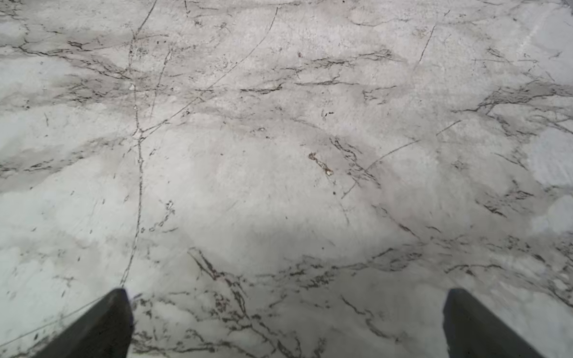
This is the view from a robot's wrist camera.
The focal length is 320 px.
Does the spot at <432, 78> fall at a range of less than 18 centimeters from the camera? No
how far between the spot at <457, 150> and the spot at <497, 50>
I need it in centimeters. 12.0
Tell me whether the spot at <232, 106> is closer to the camera than the spot at <568, 305>. No
What distance separates the spot at <568, 305> from the spot at <432, 78>? I need it in centimeters. 15.2
